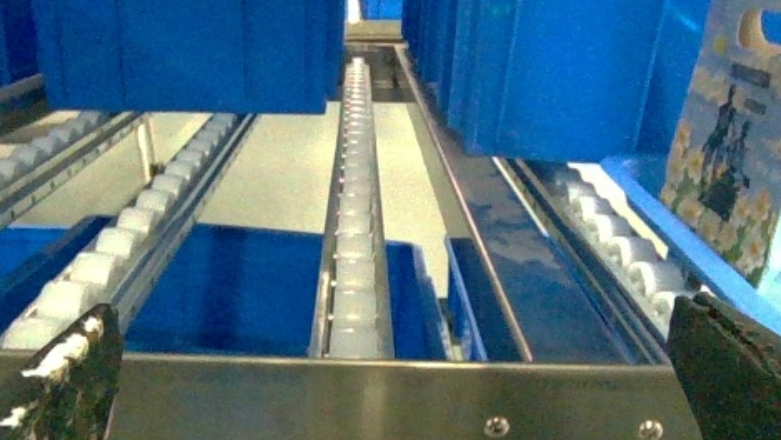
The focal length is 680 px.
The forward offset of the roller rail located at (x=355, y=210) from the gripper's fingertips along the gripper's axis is 32 cm.
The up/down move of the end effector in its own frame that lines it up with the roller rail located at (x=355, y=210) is 19 cm down.
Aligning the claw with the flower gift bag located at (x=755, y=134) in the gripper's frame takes 19 cm to the right and 8 cm down.
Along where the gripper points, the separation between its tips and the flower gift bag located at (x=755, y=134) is 22 cm.
